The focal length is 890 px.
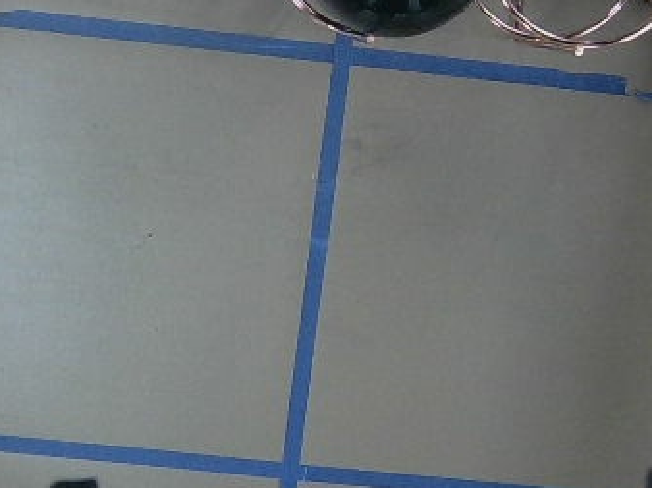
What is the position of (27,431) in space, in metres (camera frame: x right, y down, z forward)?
(-0.168, 0.105, 0.513)

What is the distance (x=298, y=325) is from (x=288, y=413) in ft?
0.172

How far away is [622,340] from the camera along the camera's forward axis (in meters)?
0.510

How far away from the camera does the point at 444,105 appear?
0.473 m

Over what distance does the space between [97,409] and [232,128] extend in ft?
0.583

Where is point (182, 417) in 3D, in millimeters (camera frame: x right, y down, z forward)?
(-81, 97, 513)

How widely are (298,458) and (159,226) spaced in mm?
155

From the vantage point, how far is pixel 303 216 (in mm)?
486

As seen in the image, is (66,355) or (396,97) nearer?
(396,97)

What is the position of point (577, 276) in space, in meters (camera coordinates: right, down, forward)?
(0.139, 0.018, 0.499)

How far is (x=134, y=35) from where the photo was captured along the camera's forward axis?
0.458 metres

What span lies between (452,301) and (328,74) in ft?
0.471

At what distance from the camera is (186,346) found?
50.3cm

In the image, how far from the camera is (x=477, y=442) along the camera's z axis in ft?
1.714

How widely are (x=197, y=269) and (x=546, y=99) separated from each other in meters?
0.210

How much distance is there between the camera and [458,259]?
0.495 metres

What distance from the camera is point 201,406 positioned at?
0.512m

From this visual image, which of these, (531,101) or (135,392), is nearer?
(531,101)

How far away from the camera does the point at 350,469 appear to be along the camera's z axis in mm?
524

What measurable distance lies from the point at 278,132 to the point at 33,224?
0.142 m
